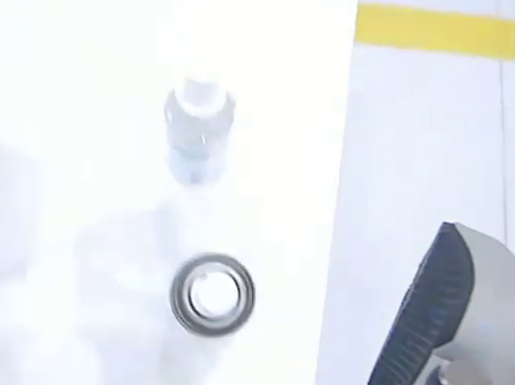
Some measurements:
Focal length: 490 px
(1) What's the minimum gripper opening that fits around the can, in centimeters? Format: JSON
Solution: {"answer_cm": 5.7}
